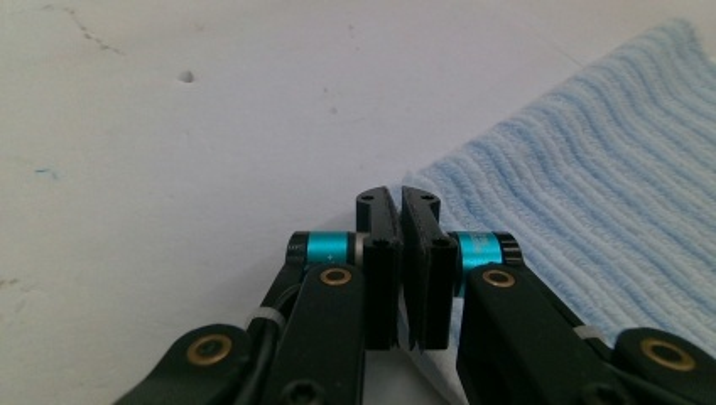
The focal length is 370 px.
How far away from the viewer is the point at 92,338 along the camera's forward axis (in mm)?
89

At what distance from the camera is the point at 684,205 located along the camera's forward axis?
159 mm

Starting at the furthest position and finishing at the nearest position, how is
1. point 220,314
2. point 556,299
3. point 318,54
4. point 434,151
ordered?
1. point 318,54
2. point 434,151
3. point 220,314
4. point 556,299

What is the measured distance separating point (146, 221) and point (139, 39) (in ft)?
0.30

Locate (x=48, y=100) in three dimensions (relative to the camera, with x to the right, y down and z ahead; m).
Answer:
(-0.108, -0.036, 0.126)

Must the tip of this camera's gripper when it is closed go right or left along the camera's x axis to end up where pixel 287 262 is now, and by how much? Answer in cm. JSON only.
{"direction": "left", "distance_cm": 2.5}

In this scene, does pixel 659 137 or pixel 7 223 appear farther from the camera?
pixel 659 137

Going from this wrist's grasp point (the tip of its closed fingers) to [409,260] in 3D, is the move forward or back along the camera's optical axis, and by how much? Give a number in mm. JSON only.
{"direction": "back", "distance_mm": 28}

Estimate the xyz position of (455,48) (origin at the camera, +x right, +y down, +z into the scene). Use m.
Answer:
(0.052, -0.082, 0.194)

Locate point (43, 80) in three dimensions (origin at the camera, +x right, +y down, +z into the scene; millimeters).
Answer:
(-113, -44, 131)

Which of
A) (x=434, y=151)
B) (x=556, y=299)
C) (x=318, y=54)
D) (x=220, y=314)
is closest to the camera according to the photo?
(x=556, y=299)

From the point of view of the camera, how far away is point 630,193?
15.5 centimetres

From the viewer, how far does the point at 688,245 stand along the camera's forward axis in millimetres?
136

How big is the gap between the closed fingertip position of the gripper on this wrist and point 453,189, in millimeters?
28

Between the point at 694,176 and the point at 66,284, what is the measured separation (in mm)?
250

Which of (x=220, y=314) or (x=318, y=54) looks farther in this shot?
(x=318, y=54)

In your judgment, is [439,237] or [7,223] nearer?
[439,237]

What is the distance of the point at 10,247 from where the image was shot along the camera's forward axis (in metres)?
0.10

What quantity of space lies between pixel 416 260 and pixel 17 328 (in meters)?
0.10

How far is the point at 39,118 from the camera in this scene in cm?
12.1

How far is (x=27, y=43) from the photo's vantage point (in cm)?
13.9

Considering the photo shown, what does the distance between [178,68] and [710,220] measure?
0.23 metres

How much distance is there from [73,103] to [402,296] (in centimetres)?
13.0

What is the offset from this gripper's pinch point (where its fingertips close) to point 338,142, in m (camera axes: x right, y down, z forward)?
(-0.017, -0.030, 0.027)

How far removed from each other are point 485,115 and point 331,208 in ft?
0.30

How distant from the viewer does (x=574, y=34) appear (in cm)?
23.2

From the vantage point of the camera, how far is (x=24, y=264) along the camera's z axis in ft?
0.31
